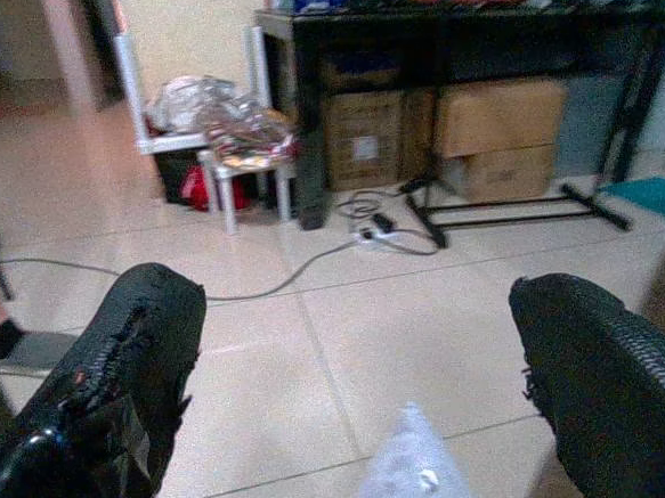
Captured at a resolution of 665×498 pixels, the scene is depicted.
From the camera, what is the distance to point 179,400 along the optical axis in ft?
0.26

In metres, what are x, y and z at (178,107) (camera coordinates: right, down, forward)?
(-0.577, -0.530, 1.734)

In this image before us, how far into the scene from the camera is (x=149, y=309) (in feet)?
0.24

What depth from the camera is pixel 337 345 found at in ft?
3.63

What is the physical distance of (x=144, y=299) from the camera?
7.6 centimetres

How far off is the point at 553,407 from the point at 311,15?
4.674ft

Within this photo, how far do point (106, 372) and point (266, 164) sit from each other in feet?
4.72

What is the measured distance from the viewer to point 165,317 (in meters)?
0.07

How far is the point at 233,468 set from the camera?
85.3 cm

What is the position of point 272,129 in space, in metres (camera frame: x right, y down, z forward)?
(-0.190, -0.377, 1.463)

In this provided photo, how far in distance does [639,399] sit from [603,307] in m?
0.02

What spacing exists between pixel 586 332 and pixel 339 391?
0.96m

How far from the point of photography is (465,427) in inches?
35.73

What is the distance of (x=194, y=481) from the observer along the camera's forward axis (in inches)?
32.86

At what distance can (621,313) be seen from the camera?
0.08 m

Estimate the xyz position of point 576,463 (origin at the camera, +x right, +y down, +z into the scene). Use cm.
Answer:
(4.4, 3.9, 8.5)

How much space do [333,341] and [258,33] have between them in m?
1.12

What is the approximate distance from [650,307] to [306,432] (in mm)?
660
